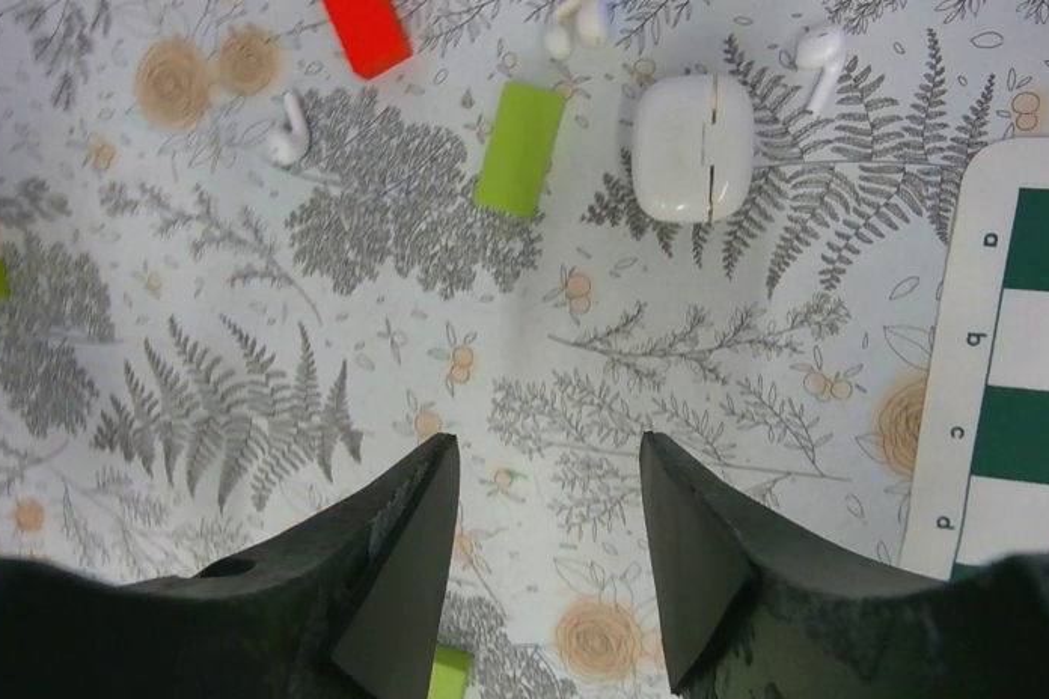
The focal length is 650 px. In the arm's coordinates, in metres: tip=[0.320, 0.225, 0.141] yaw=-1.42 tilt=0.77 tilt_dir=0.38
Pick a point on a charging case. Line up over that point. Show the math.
Charging case: at (694, 112)
Where the gripper would land: (618, 370)
Gap right in the image ≈ 0.030 m
Gap up in the image ≈ 0.100 m
Image right, in the arm's axes = (cos(yaw), sin(yaw)) = (cos(-1.42), sin(-1.42)) = (0.150, -0.989)
Image up, in the arm's axes = (-sin(yaw), cos(yaw)) = (0.989, 0.150)
Move = gap right × image right + gap up × image up = 0.030 × (0.150, -0.989) + 0.100 × (0.989, 0.150) = (0.103, -0.015) m
New position = tip + move = (0.320, 0.225) + (0.103, -0.015) = (0.423, 0.210) m
Distance to move = √(0.103² + (-0.015)²) = 0.104 m
Lined up before moving (within 0.02 m)? 0.104 ≥ 0.02, so no
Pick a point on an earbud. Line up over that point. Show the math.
Earbud: at (290, 139)
Where the gripper would land: (618, 370)
Gap right in the image ≈ -0.142 m
Gap up in the image ≈ 0.100 m
Image right, in the arm's axes = (cos(yaw), sin(yaw)) = (cos(-1.42), sin(-1.42)) = (0.150, -0.989)
Image up, in the arm's axes = (-sin(yaw), cos(yaw)) = (0.989, 0.150)
Move = gap right × image right + gap up × image up = -0.142 × (0.150, -0.989) + 0.100 × (0.989, 0.150) = (0.078, 0.155) m
New position = tip + move = (0.320, 0.225) + (0.078, 0.155) = (0.398, 0.380) m
Distance to move = √(0.078² + 0.155²) = 0.174 m
Lined up before moving (within 0.02 m)? 0.174 ≥ 0.02, so no
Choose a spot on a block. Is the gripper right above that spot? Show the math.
Block: at (529, 109)
Where the gripper would land: (618, 370)
Gap right in the image ≈ -0.033 m
Gap up in the image ≈ 0.106 m
Image right, in the arm's axes = (cos(yaw), sin(yaw)) = (cos(-1.42), sin(-1.42)) = (0.150, -0.989)
Image up, in the arm's axes = (-sin(yaw), cos(yaw)) = (0.989, 0.150)
Move = gap right × image right + gap up × image up = -0.033 × (0.150, -0.989) + 0.106 × (0.989, 0.150) = (0.100, 0.049) m
New position = tip + move = (0.320, 0.225) + (0.100, 0.049) = (0.420, 0.274) m
Distance to move = √(0.100² + 0.049²) = 0.111 m
Lined up (within 0.02 m)? 0.111 ≥ 0.02, so no
